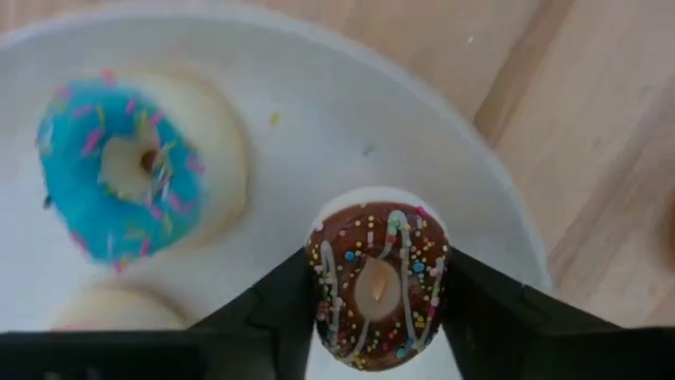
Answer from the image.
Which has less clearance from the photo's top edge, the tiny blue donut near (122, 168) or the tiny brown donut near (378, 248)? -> the tiny blue donut
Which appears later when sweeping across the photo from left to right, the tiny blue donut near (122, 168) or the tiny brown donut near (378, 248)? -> the tiny brown donut
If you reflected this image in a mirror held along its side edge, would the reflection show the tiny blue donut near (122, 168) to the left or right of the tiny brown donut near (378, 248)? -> right
